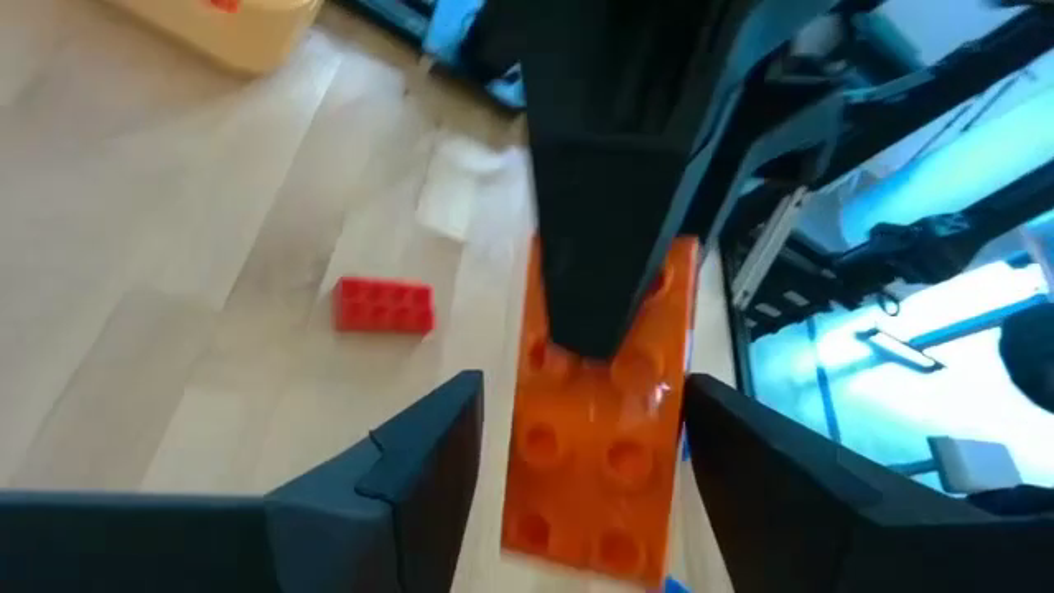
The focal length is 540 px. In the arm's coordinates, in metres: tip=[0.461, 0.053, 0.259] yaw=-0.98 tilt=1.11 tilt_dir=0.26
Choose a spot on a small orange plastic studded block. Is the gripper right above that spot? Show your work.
Small orange plastic studded block: pixel (598, 409)
Where the gripper would land: (581, 394)
Error right in the picture ≈ -0.002 m
Error up in the picture ≈ -0.006 m
Picture right, in the arm's axes = (cos(yaw), sin(yaw)) = (cos(-0.98), sin(-0.98)) = (0.557, -0.830)
Picture up, in the arm's axes = (-sin(yaw), cos(yaw)) = (0.830, 0.557)
Move = error right × picture right + error up × picture up = -0.002 × (0.557, -0.830) + (-0.006) × (0.830, 0.557) = (-0.006, -0.002) m
New position = tip + move = (0.461, 0.053) + (-0.006, -0.002) = (0.455, 0.051) m
Distance to move = √((-0.006)² + (-0.002)²) = 0.006 m
Lined up (within 0.02 m)? 0.006 < 0.02, so yes
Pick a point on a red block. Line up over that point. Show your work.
Red block: pixel (379, 305)
Where the gripper would land: (581, 394)
Error right in the picture ≈ 0.007 m (measured in the arm's xy plane; from this camera angle, the point appears left of the landing spot)
Error up in the picture ≈ 0.167 m
Picture right, in the arm's axes = (cos(yaw), sin(yaw)) = (cos(-0.98), sin(-0.98)) = (0.557, -0.830)
Picture up, in the arm's axes = (-sin(yaw), cos(yaw)) = (0.830, 0.557)
Move = error right × picture right + error up × picture up = 0.007 × (0.557, -0.830) + 0.167 × (0.830, 0.557) = (0.143, 0.087) m
New position = tip + move = (0.461, 0.053) + (0.143, 0.087) = (0.604, 0.140) m
Distance to move = √(0.143² + 0.087²) = 0.167 m
Lined up already (within 0.02 m)? 0.167 ≥ 0.02, so no
